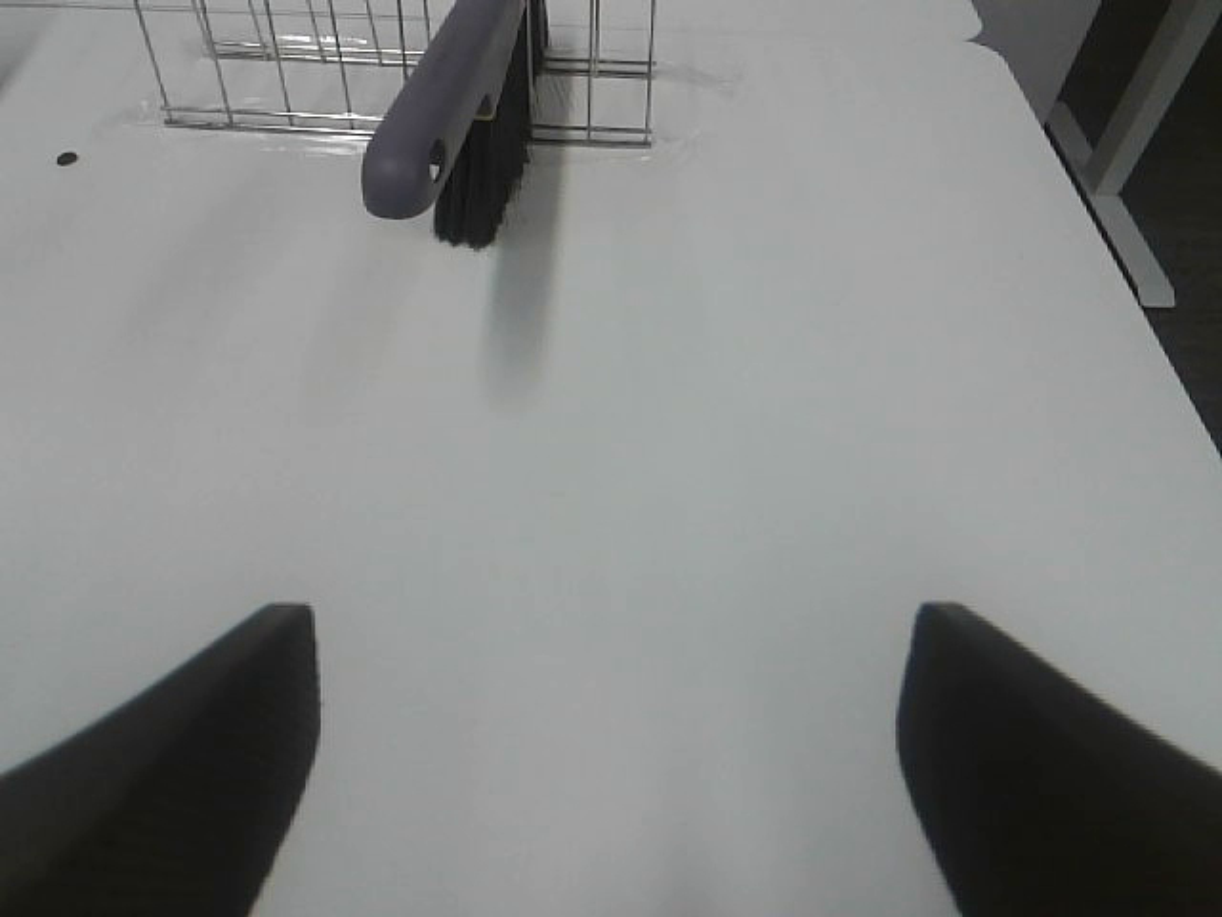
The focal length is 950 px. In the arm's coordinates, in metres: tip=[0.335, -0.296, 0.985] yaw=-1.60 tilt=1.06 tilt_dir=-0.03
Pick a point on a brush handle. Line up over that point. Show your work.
Brush handle: pixel (455, 85)
Spot straight below the gripper: below the picture
Offset right in the picture: about -0.059 m
Offset up in the picture: about 0.305 m
Picture right, in the arm's axes = (cos(yaw), sin(yaw)) = (cos(-1.60), sin(-1.60)) = (-0.029, -1.000)
Picture up, in the arm's axes = (-sin(yaw), cos(yaw)) = (1.000, -0.029)
Move = offset right * picture right + offset up * picture up = -0.059 * (-0.029, -1.000) + 0.305 * (1.000, -0.029) = (0.307, 0.050) m
Goal = tip + move = (0.335, -0.296) + (0.307, 0.050) = (0.642, -0.246) m
Distance to move = sqrt(0.307^2 + 0.050^2) = 0.311 m
Lined up already (within 0.02 m)? 0.311 >= 0.02, so no
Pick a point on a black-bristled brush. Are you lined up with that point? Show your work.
Black-bristled brush: pixel (451, 142)
Spot straight below the gripper: below the picture
Offset right in the picture: about -0.059 m
Offset up in the picture: about 0.278 m
Picture right, in the arm's axes = (cos(yaw), sin(yaw)) = (cos(-1.60), sin(-1.60)) = (-0.029, -1.000)
Picture up, in the arm's axes = (-sin(yaw), cos(yaw)) = (1.000, -0.029)
Move = offset right * picture right + offset up * picture up = -0.059 * (-0.029, -1.000) + 0.278 * (1.000, -0.029) = (0.280, 0.051) m
Goal = tip + move = (0.335, -0.296) + (0.280, 0.051) = (0.615, -0.245) m
Distance to move = sqrt(0.280^2 + 0.051^2) = 0.285 m
Lined up (within 0.02 m)? 0.285 >= 0.02, so no
